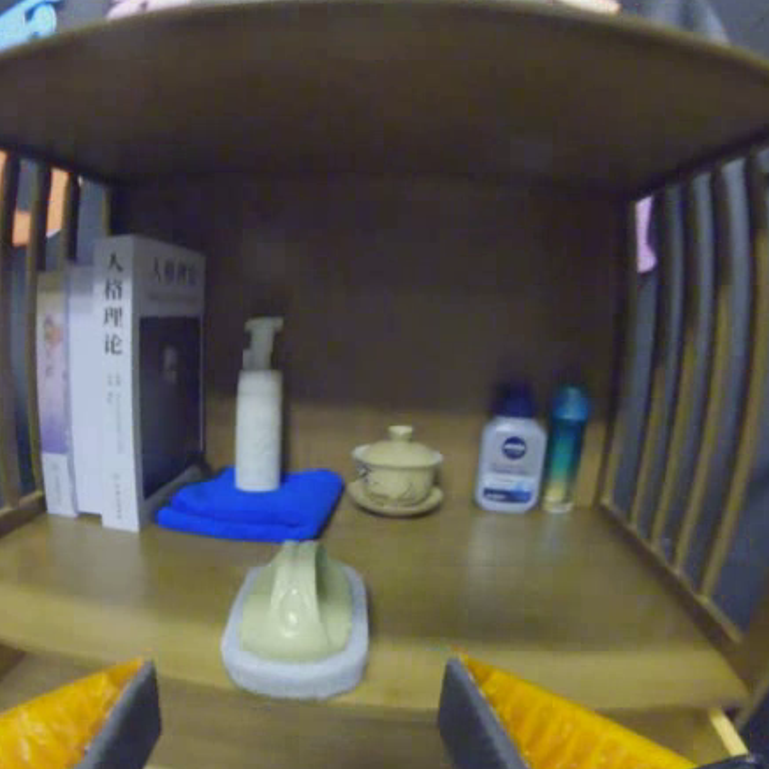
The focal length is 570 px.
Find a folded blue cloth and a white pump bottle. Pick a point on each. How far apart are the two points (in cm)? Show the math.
Folded blue cloth: at (252, 507), depth ≈ 47.3 cm
White pump bottle: at (259, 410), depth ≈ 53.5 cm
Difference in the image plane ≈ 9.8 cm
Depth difference = 53.5 - 47.3 = 6.2 cm
Total distance = sqrt(difference in the image plane^2 + depth difference^2) = sqrt(9.8^2 + 6.2^2) = 11.6 cm
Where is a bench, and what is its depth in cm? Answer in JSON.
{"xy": [511, 607], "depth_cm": 34.8}
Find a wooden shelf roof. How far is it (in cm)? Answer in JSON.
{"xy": [372, 81], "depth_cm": 28.0}
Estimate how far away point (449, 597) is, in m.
0.366
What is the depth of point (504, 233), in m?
0.498
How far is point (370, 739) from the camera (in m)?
0.350
